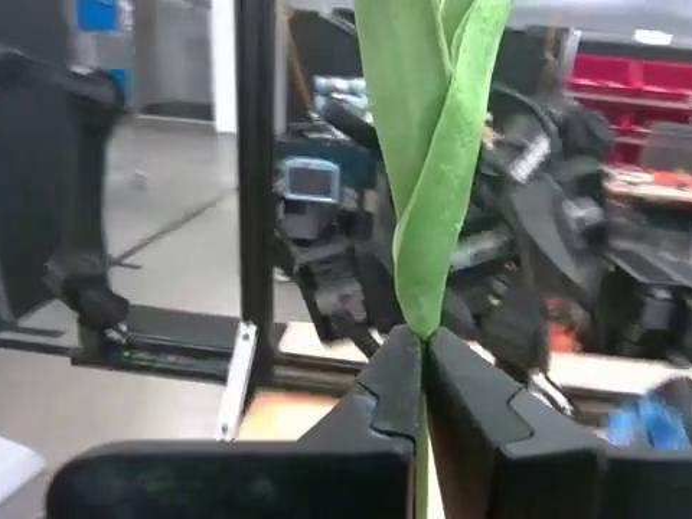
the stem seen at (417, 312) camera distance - 0.3 ft
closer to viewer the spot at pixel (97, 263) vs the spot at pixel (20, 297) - the spot at pixel (97, 263)
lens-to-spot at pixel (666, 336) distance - 6.7 ft
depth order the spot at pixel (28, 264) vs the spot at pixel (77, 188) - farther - the spot at pixel (28, 264)
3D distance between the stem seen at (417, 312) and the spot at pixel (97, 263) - 2.3 ft
